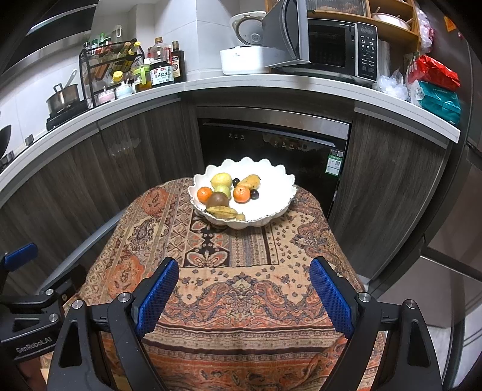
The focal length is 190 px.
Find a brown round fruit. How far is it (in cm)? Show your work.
Position in the image: (218, 198)
Endpoints: (207, 200), (228, 198)
Apparent size = sqrt((228 - 207)^2 + (200 - 198)^2) = 21 px
True size: about 5.2 cm
Distance = focal length * true size / apparent size = 190 * 5.2 / 21 = 47.0 cm
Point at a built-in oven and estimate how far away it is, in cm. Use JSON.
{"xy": [308, 144], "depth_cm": 53.3}
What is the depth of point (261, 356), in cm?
22.4
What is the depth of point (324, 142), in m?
0.502
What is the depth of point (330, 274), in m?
0.087
